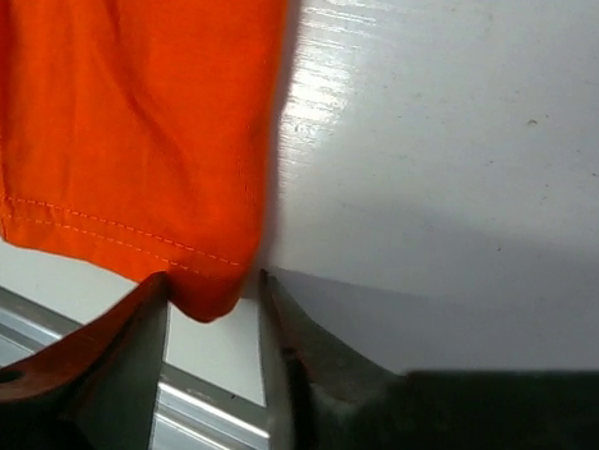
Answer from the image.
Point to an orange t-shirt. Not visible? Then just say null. x=92, y=76
